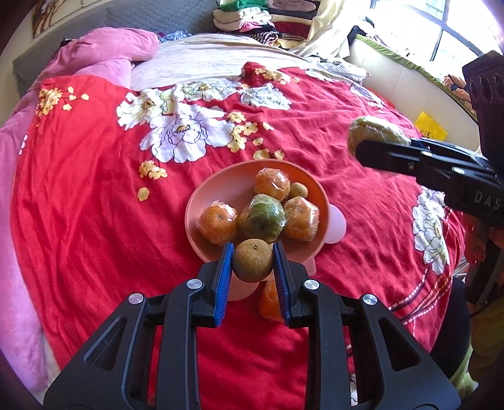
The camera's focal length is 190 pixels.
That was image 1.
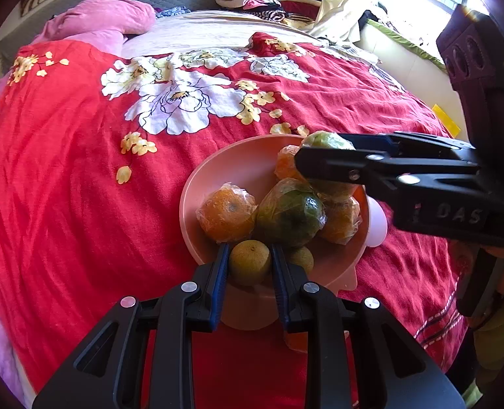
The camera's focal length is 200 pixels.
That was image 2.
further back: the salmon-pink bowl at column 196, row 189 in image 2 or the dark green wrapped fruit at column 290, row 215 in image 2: salmon-pink bowl
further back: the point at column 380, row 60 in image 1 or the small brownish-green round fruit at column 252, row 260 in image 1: point at column 380, row 60 in image 1
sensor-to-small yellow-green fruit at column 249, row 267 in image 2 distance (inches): 4.1
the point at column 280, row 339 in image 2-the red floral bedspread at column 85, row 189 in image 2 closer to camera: point at column 280, row 339 in image 2
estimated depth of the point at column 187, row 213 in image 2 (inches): 5.1
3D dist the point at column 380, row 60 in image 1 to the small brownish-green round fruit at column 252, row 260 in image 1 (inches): 78.3
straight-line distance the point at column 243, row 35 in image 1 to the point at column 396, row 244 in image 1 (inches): 66.3
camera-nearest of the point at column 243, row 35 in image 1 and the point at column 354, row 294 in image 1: point at column 354, row 294 in image 1
